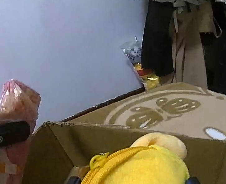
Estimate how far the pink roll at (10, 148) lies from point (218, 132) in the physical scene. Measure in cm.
Close to 35.3 cm.
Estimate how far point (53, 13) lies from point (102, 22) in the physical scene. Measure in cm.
Close to 31.1 cm.
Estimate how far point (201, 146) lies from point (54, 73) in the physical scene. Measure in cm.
Close to 109.7 cm.
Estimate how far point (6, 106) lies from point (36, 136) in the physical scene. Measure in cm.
Close to 10.6 cm.
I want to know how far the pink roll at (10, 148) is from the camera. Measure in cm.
Somewhere near 15.0 cm.
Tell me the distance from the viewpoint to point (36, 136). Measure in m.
I'd say 0.249 m.
